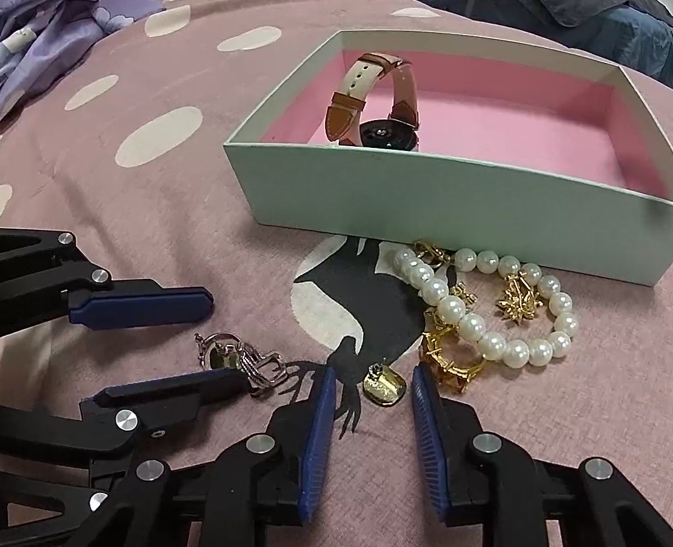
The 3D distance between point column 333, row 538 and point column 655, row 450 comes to 0.11 metres.
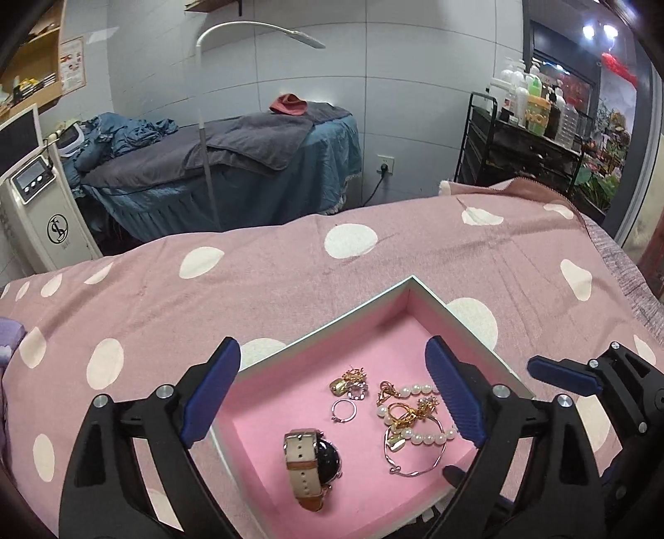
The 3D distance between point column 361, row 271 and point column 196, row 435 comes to 0.24 metres.
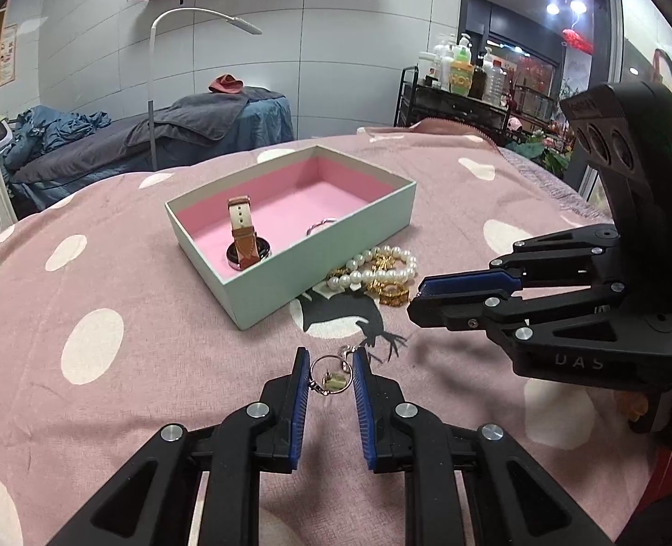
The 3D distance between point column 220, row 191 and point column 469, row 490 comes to 0.31 metres.
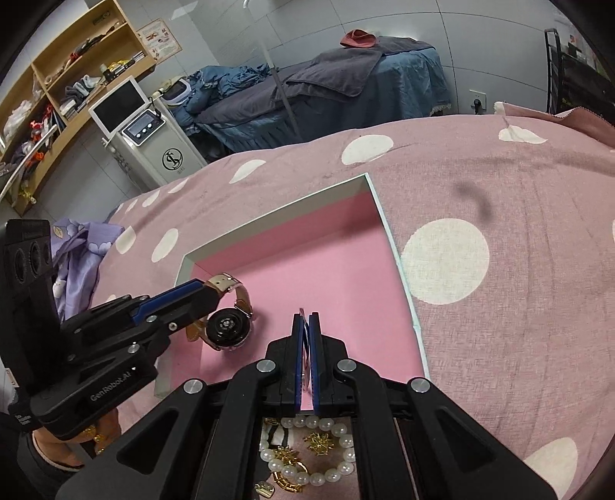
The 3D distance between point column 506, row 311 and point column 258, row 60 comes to 2.29 metres.
